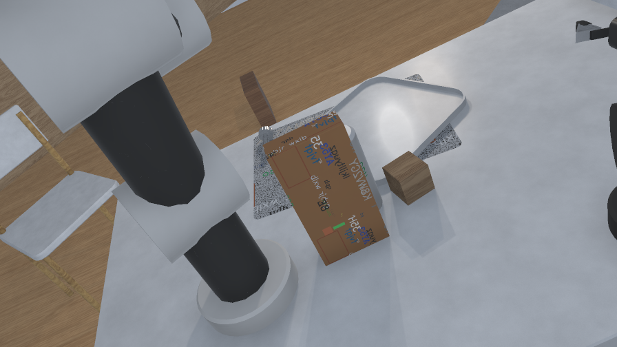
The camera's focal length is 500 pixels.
Is the distance from the camera to the cube at x=408, y=177 smaller than the distance from the camera to the tray at x=397, y=117? Yes or no? Yes
Depth of the box at x=327, y=187 from the viewer? Roughly is fine. 59 cm
Compute the depth of the bolt at x=265, y=135 in camera coordinates. Roughly is fine. 93 cm
Check whether the distance from the camera to pixel x=62, y=335 is below 490 cm. Yes or no? Yes
I want the one farther from the camera, pixel x=295, y=224 or pixel x=350, y=203. Pixel x=295, y=224
